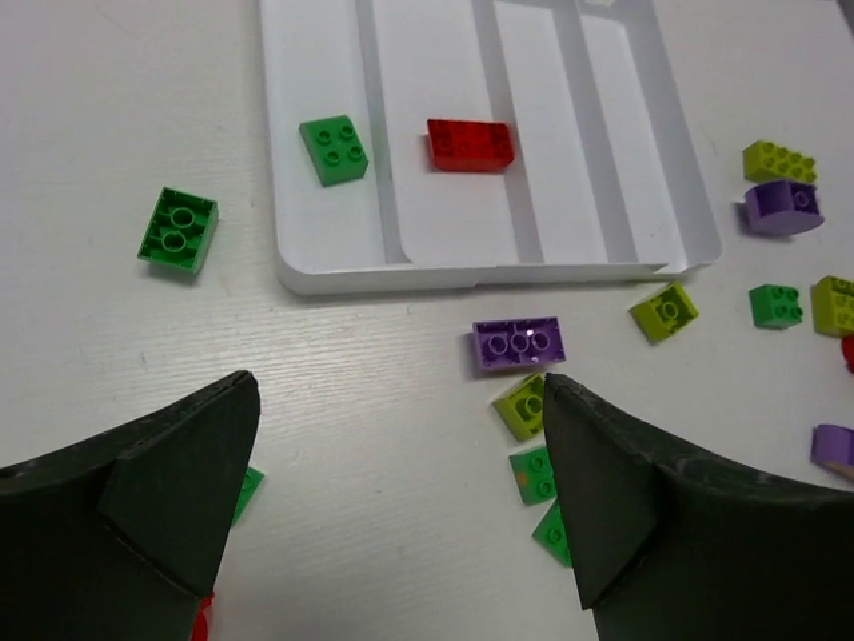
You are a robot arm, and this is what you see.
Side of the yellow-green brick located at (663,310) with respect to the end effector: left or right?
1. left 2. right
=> 2
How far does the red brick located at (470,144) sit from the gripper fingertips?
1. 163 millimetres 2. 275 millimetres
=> 2
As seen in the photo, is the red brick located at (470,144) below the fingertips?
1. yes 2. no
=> 2
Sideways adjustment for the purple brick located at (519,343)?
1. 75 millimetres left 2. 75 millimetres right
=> 2
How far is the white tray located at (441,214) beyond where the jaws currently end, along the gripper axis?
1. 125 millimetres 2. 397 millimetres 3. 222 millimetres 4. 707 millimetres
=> 3
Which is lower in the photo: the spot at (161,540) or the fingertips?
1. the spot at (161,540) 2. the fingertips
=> 1
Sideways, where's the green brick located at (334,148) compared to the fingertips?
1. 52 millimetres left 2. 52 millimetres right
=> 1
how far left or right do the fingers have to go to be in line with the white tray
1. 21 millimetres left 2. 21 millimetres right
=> 2
